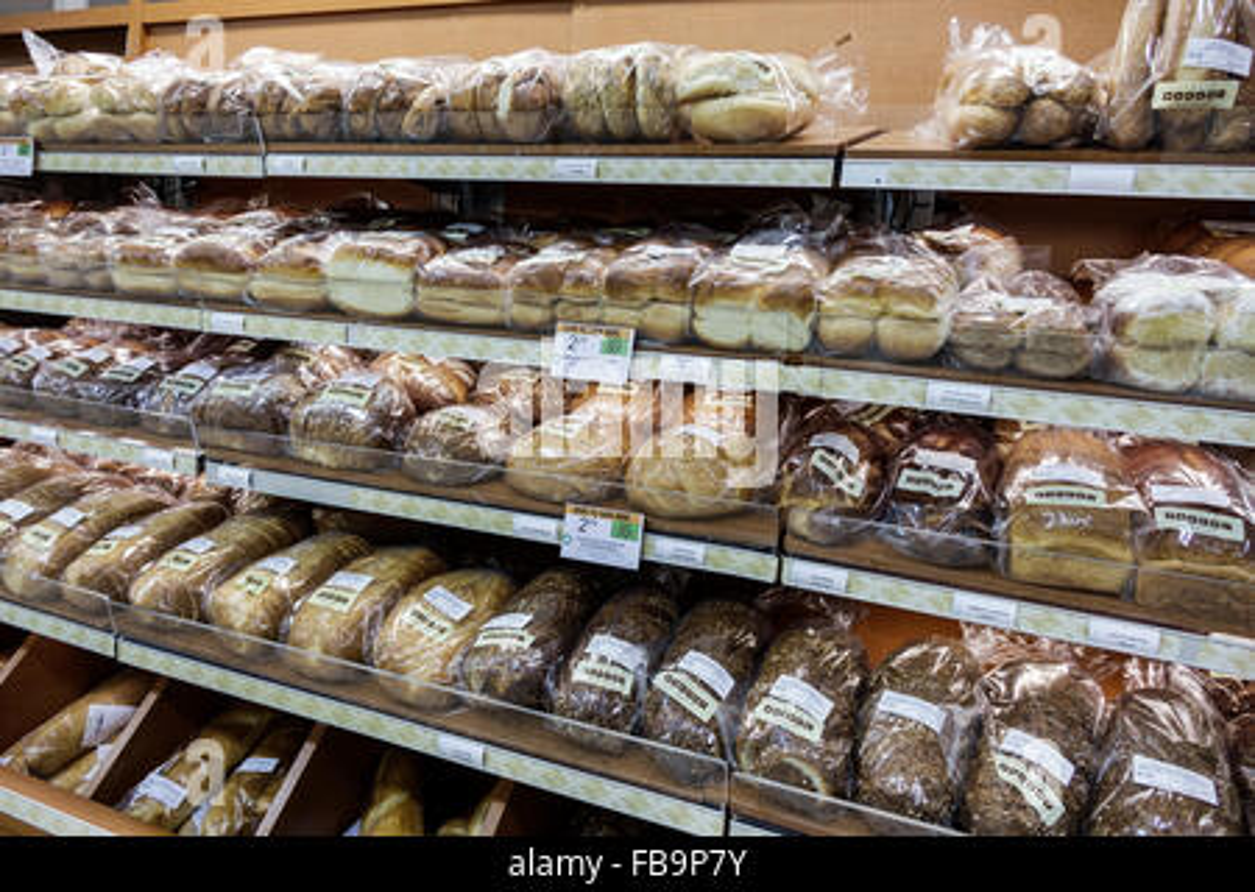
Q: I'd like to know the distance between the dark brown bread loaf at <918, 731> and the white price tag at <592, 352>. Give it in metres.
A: That's roughly 0.61 meters.
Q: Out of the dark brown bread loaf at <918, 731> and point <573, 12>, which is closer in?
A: The dark brown bread loaf at <918, 731> is nearer the lens.
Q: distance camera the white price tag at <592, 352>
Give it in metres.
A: Close to 1.42 meters.
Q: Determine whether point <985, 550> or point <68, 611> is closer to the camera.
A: Point <985, 550> sits closer.
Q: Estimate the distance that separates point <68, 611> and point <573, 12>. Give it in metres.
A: Looks like 1.31 meters.
